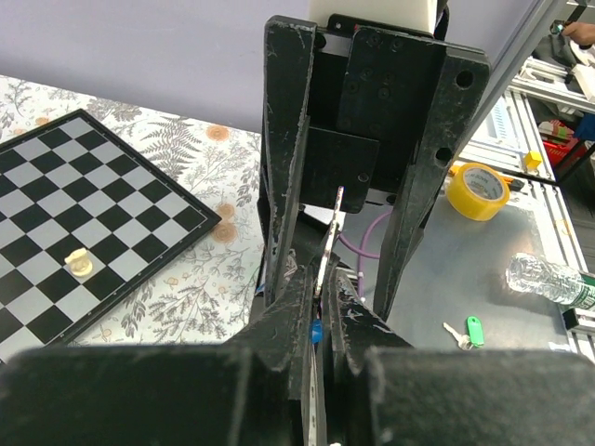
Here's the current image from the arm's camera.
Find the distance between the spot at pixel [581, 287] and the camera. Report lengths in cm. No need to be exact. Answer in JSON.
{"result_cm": 61}
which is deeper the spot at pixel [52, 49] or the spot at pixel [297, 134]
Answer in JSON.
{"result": "spot at pixel [52, 49]"}
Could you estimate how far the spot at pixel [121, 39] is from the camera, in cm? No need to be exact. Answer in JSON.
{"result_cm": 67}
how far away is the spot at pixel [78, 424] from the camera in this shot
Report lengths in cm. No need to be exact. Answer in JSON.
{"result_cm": 3}
